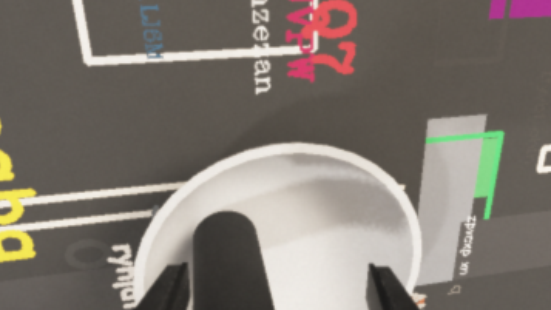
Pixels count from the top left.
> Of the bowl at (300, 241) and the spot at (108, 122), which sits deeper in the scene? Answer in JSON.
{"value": "bowl at (300, 241)"}
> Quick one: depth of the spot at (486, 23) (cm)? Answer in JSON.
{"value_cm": 15.6}
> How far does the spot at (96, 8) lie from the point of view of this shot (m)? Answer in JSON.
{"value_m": 0.132}
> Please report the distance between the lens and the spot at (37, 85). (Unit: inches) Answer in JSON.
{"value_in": 5.5}
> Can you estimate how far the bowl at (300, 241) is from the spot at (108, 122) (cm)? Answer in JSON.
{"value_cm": 8.3}
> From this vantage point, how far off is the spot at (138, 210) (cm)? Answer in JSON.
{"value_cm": 16.1}
